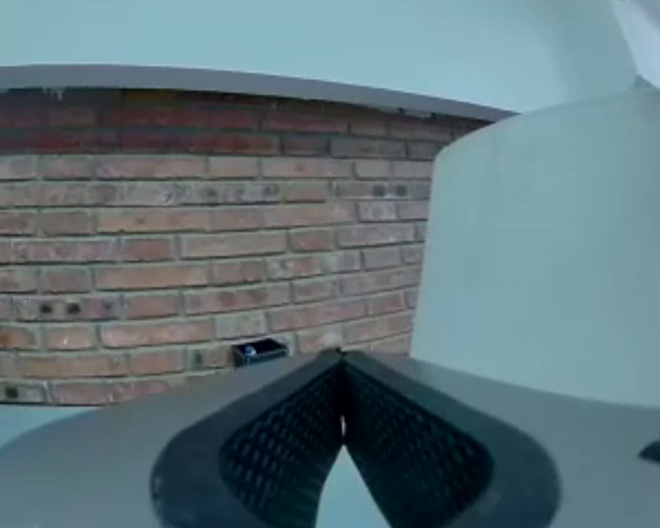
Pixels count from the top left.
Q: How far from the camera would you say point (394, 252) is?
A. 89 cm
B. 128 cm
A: A
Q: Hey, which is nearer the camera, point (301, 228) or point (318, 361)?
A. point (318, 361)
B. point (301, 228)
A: A
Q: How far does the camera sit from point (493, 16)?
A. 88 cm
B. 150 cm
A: A
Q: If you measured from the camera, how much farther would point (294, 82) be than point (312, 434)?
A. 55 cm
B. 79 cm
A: A
